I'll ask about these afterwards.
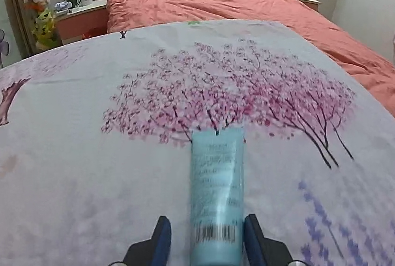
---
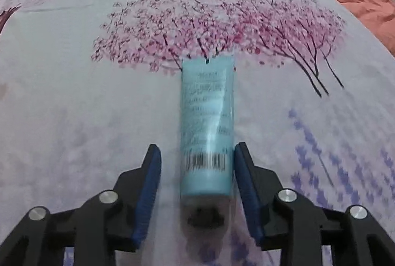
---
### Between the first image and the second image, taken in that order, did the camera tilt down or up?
down

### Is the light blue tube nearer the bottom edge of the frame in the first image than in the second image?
yes

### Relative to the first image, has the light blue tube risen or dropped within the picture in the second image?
risen

